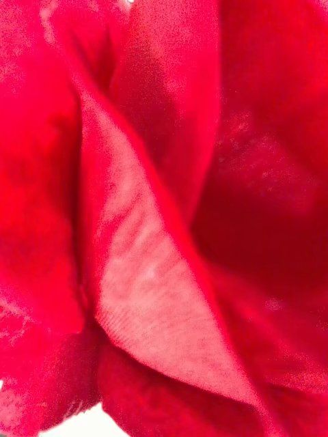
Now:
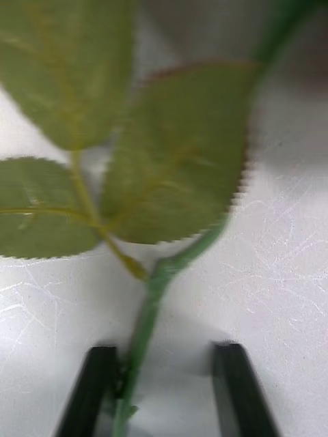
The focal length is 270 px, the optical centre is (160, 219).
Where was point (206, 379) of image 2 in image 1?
out of view
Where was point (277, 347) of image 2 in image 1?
out of view
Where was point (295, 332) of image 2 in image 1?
out of view
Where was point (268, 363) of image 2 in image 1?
out of view
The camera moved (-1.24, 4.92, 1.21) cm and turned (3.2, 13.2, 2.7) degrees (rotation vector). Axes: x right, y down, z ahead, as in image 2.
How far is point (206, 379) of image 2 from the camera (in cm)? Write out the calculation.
Match in image 1: out of view, so can't triangulate
Depth by eye: about 10.2 cm
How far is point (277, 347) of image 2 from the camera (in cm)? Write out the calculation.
Match in image 1: out of view, so can't triangulate
Depth by eye: about 9.8 cm
